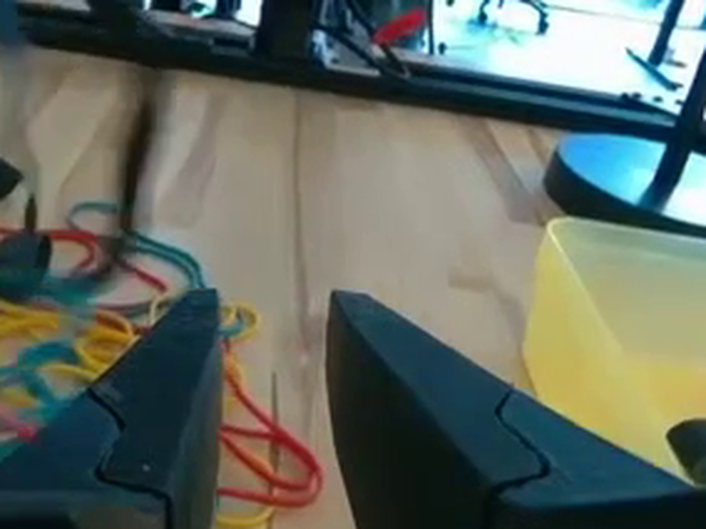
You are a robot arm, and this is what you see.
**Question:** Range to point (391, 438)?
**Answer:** Approximately 8.5 centimetres

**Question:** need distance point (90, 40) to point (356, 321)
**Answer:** Approximately 65.1 centimetres

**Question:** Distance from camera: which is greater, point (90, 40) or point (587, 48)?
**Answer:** Point (587, 48)

